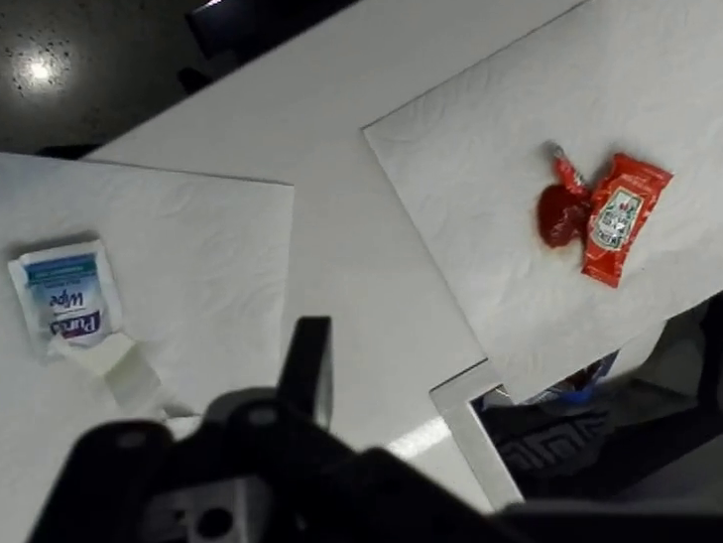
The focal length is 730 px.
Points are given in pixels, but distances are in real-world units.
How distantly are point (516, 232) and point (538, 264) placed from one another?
0.02 metres

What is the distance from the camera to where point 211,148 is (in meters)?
0.38

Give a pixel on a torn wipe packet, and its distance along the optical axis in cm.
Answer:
(72, 292), 38.6 cm

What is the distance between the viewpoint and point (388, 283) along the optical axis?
0.40 m

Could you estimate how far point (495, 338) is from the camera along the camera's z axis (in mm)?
411

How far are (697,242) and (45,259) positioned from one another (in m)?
0.36

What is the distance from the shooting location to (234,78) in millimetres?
375

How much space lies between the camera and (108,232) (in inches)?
15.15

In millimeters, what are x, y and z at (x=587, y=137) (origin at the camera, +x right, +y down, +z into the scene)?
(124, -73, 394)

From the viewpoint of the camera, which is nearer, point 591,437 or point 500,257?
point 500,257

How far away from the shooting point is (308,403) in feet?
0.41

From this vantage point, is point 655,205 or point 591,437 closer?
point 655,205

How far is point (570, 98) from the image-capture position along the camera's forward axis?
0.39m

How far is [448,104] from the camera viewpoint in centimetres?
38.5

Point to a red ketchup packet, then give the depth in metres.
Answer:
(622, 221), 0.397 metres

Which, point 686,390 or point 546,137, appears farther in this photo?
point 686,390

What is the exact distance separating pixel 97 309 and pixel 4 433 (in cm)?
8.7

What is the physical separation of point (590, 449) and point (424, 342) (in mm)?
351

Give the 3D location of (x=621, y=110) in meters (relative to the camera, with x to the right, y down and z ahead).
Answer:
(0.142, -0.088, 0.393)
